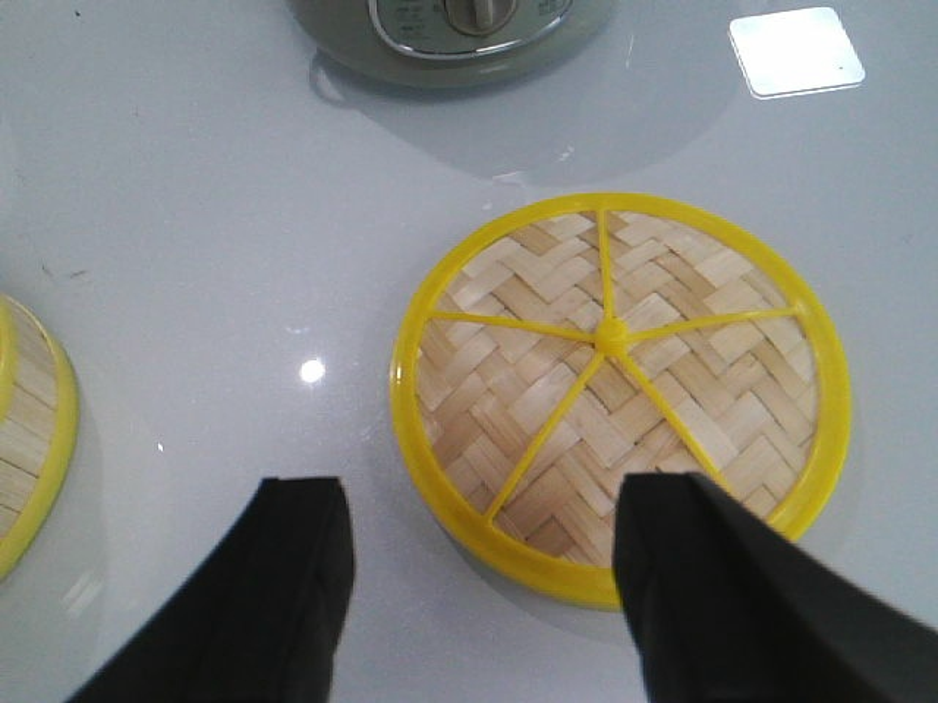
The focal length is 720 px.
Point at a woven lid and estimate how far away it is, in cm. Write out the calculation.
Pixel: (607, 336)
Opposite edges: (411, 469), (822, 309)
Size in the image = √((822 − 411)² + (469 − 309)²) = 441 px
Physical size ≈ 21.6 cm
Depth = focal length × physical size / size in the image = 720 × 21.6 / 441 = 35.3 cm
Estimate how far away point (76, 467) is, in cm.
38.0
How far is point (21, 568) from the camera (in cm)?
35.6
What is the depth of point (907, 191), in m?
0.413
